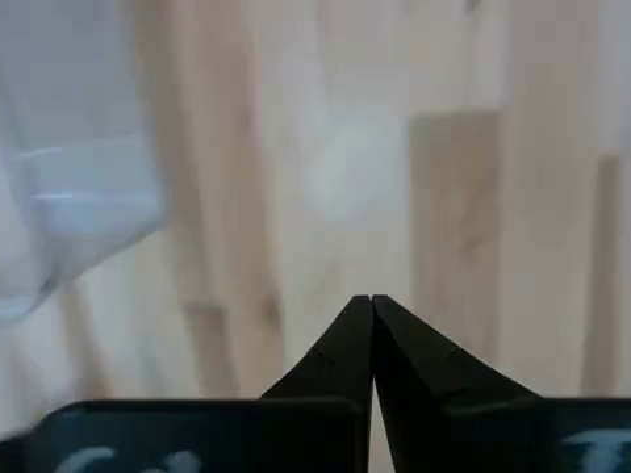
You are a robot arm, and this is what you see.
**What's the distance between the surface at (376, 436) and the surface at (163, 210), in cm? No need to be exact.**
~21cm

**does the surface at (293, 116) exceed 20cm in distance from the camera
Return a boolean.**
True

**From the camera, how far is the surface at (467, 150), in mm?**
~214mm

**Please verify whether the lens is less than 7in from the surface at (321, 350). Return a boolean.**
True

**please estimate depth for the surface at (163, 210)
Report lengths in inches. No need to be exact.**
~11in

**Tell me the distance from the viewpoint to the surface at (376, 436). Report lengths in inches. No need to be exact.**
~11in

